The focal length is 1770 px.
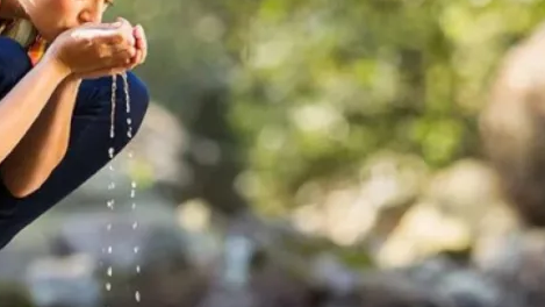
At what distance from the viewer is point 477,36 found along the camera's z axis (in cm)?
2157

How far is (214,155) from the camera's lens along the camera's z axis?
2022 centimetres

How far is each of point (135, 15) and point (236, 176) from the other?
3818 mm

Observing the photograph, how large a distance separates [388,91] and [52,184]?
18.9 metres

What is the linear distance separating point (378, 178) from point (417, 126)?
1.05 metres

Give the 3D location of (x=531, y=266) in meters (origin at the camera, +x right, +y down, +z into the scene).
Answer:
(1.85, 0.81, 12.64)

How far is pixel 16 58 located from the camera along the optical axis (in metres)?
3.71

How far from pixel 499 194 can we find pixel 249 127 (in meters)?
6.95

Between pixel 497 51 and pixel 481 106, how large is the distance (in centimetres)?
71

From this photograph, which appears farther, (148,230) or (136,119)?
(148,230)

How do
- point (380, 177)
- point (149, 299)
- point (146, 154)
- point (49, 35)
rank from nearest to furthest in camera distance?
point (49, 35)
point (149, 299)
point (146, 154)
point (380, 177)

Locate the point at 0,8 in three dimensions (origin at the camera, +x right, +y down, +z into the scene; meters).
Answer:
(-0.58, -0.31, 3.77)

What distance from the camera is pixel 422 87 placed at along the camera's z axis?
2240 cm

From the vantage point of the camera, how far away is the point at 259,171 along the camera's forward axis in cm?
2527

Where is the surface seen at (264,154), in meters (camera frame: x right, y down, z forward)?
(-0.12, 0.01, 25.05)

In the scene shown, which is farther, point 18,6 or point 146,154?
point 146,154

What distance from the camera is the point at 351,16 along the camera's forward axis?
20169 millimetres

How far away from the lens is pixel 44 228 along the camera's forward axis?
13674 millimetres

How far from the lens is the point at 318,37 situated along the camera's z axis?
21015mm

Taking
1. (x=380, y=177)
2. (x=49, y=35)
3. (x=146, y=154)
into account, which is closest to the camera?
(x=49, y=35)

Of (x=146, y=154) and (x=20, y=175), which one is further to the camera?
(x=146, y=154)

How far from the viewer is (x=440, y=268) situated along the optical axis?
531 inches

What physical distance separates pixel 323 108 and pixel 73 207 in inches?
362
